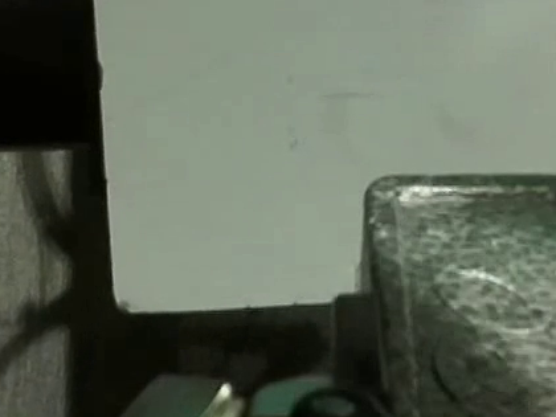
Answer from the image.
- how far away is the point at (167, 301) from the spot at (385, 68)
Measure in centimeters.
- I'd say 11.5cm.
- Is the spot at (385, 68) more than 10cm from where the picture was taken? Answer yes or no.
- Yes
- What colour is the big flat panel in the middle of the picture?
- It is a pale greyish white with a slight green tint.
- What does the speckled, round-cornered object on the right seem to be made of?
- Shiny metal or glossy plastic
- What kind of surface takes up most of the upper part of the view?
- It is a flat, plain, smooth surface with a few faint marks on it.
